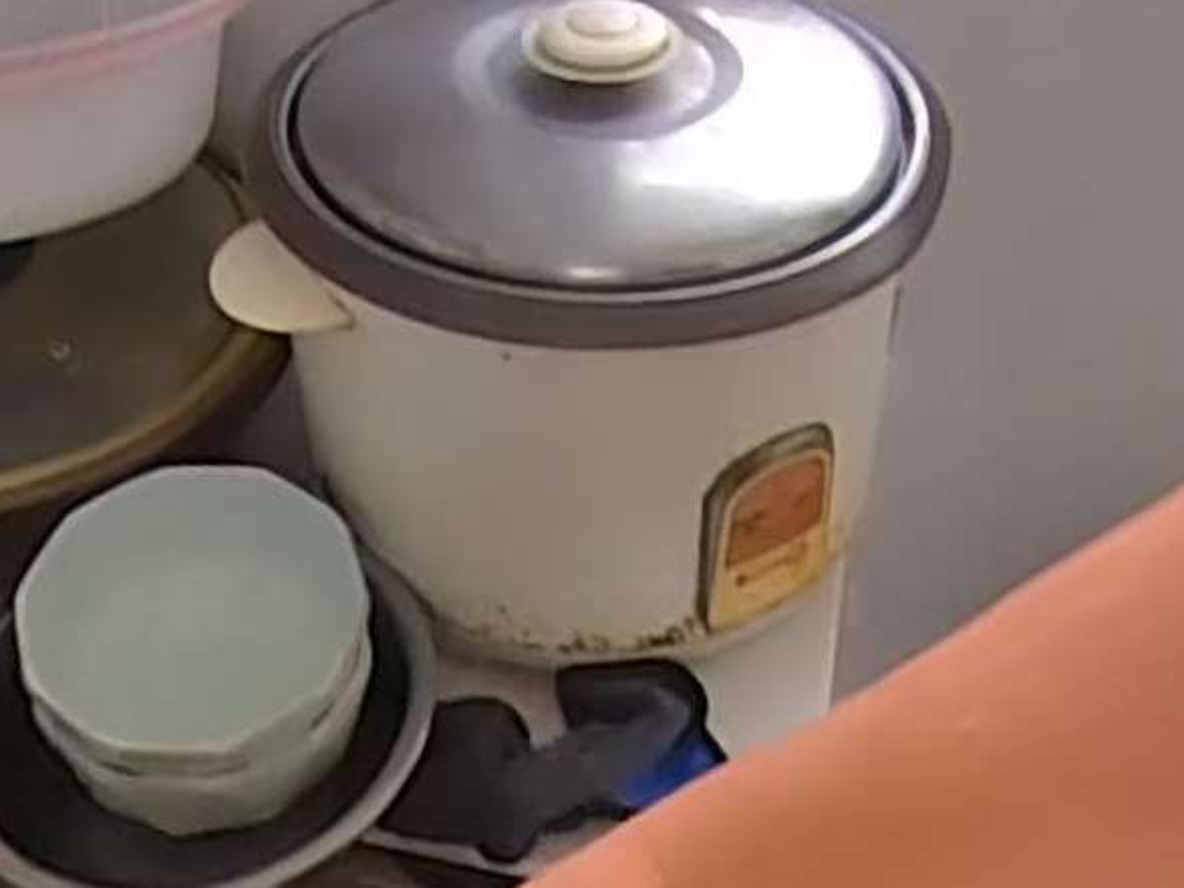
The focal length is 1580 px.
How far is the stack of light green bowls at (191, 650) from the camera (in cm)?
67.8
